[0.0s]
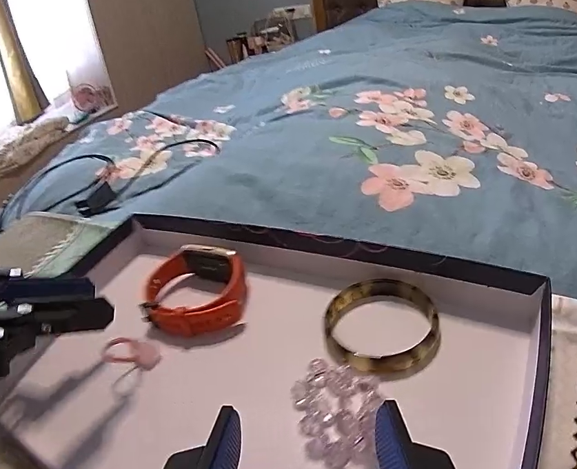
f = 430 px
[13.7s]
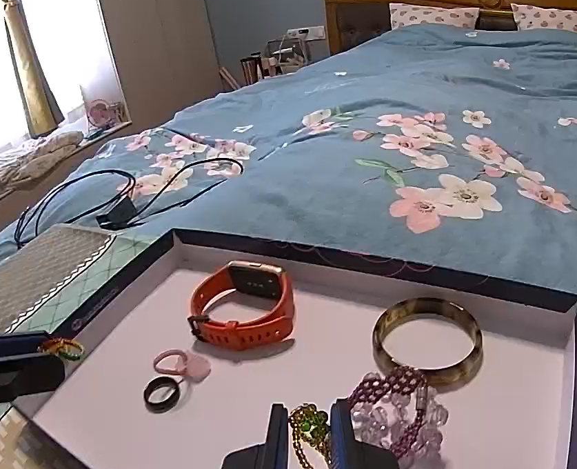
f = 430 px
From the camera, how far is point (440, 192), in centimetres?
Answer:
50.3 centimetres
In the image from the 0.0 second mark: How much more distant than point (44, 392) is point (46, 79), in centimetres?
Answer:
200.6 centimetres
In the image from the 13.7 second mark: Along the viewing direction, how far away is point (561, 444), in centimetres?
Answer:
14.6 centimetres
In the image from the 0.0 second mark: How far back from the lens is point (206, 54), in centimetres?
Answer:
280.8 centimetres
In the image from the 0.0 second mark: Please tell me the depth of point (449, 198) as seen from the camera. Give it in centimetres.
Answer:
44.2 centimetres
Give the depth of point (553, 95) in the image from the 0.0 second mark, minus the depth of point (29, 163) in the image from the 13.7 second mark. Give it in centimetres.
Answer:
-106.3 centimetres
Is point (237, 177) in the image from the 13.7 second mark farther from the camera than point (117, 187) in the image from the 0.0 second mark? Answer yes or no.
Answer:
No
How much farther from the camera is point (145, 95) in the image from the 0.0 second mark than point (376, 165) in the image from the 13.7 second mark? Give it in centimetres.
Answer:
192.1 centimetres
